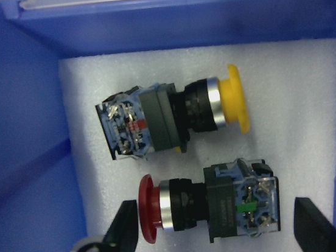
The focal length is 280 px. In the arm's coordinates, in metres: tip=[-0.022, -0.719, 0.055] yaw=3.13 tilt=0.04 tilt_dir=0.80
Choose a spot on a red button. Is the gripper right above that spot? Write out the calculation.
Red button: pixel (209, 209)
Where the gripper would land: (213, 208)
Offset right in the image ≈ -0.003 m
Offset up in the image ≈ 0.001 m
Image right, in the arm's axes = (cos(yaw), sin(yaw)) = (cos(3.13), sin(3.13)) = (-1.000, 0.012)
Image up, in the arm's axes = (-sin(yaw), cos(yaw)) = (-0.012, -1.000)
Move = offset right · image right + offset up · image up = -0.003 · (-1.000, 0.012) + 0.001 · (-0.012, -1.000) = (0.003, -0.001) m
Goal = tip + move = (-0.022, -0.719) + (0.003, -0.001) = (-0.019, -0.720) m
Distance to move = √(0.003² + (-0.001)²) = 0.003 m
Lined up (within 0.02 m)? 0.003 < 0.02, so yes
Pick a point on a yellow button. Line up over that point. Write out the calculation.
Yellow button: pixel (173, 118)
Where the gripper would land: (213, 208)
Offset right in the image ≈ -0.021 m
Offset up in the image ≈ 0.054 m
Image right, in the arm's axes = (cos(yaw), sin(yaw)) = (cos(3.13), sin(3.13)) = (-1.000, 0.012)
Image up, in the arm's axes = (-sin(yaw), cos(yaw)) = (-0.012, -1.000)
Move = offset right · image right + offset up · image up = -0.021 · (-1.000, 0.012) + 0.054 · (-0.012, -1.000) = (0.020, -0.054) m
Goal = tip + move = (-0.022, -0.719) + (0.020, -0.054) = (-0.002, -0.773) m
Distance to move = √(0.020² + (-0.054)²) = 0.058 m
Already lined up (within 0.02 m)? 0.058 ≥ 0.02, so no
